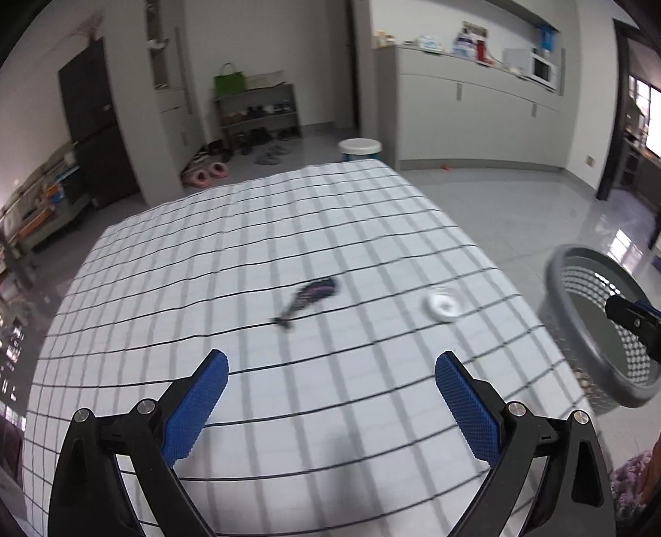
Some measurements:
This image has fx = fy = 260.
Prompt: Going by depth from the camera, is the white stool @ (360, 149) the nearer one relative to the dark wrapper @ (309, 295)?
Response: No.

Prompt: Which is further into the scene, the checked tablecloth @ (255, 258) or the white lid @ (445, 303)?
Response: checked tablecloth

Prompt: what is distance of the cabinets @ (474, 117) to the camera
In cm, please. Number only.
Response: 135.4

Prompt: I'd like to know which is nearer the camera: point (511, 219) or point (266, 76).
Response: point (511, 219)

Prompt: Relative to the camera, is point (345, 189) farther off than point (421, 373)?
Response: Yes.

